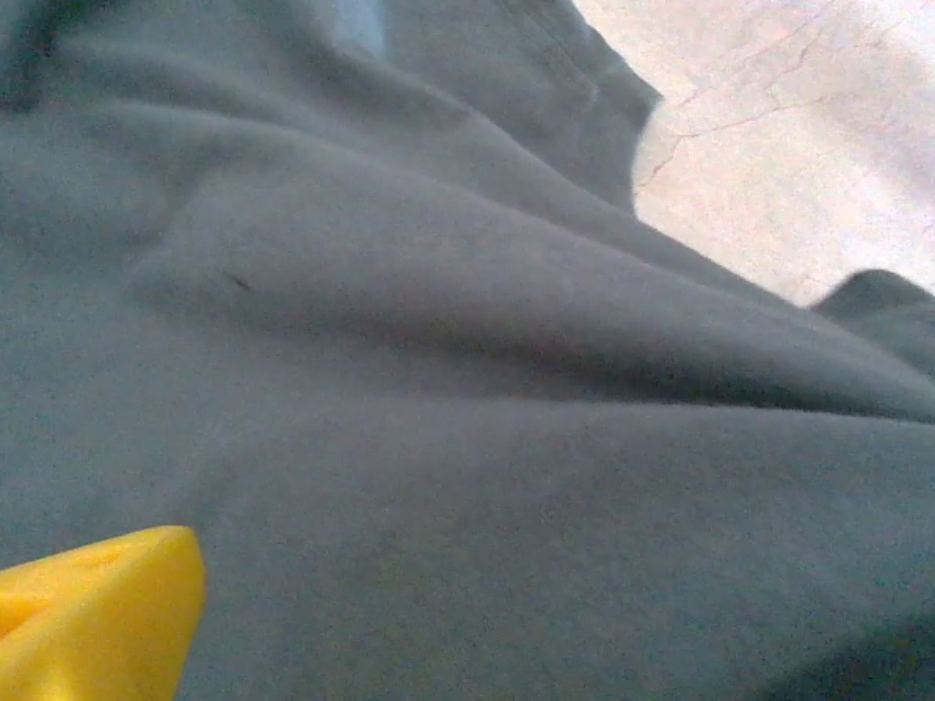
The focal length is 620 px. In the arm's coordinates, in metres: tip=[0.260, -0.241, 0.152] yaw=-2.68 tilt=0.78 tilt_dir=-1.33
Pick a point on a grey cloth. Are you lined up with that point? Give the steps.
Grey cloth: at (334, 308)
Spot straight below the gripper: (400, 538)
Error right in the picture ≈ -0.025 m
Error up in the picture ≈ 0.071 m
Picture right, in the arm's axes = (cos(yaw), sin(yaw)) = (cos(-2.68), sin(-2.68)) = (-0.895, -0.445)
Picture up, in the arm's axes = (-sin(yaw), cos(yaw)) = (0.445, -0.895)
Move = error right · picture right + error up · picture up = -0.025 · (-0.895, -0.445) + 0.071 · (0.445, -0.895) = (0.054, -0.052) m
Target = tip + move = (0.260, -0.241) + (0.054, -0.052) = (0.314, -0.293) m
Distance to move = √(0.054² + (-0.052)²) = 0.075 m
Lined up (within 0.02 m)? 0.075 ≥ 0.02, so no
